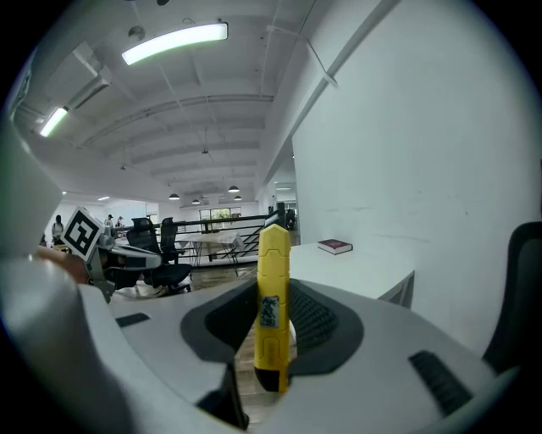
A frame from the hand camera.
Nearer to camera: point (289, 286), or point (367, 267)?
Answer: point (289, 286)
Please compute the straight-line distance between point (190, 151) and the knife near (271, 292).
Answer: 17.9 feet
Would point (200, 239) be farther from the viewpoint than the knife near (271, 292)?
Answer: yep
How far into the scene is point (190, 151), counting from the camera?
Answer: 12.8 feet
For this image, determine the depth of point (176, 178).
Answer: 17.6 feet
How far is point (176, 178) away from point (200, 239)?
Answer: 17.7 feet
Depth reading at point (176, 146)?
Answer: 11.5 feet
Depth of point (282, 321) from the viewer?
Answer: 0.3 feet
